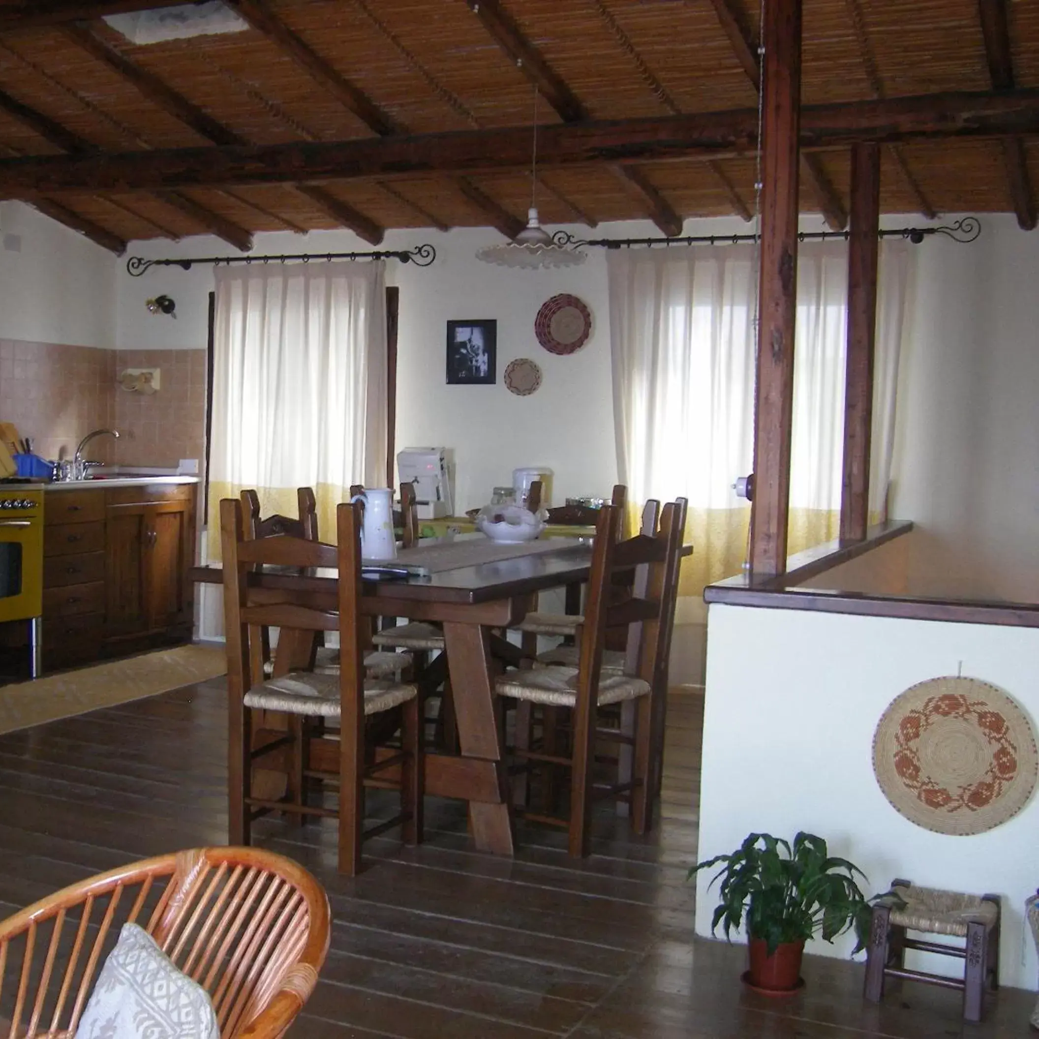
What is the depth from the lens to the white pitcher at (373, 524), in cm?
414.8
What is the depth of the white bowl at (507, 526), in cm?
492.2
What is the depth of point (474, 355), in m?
6.961
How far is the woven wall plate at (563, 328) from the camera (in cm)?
672.7
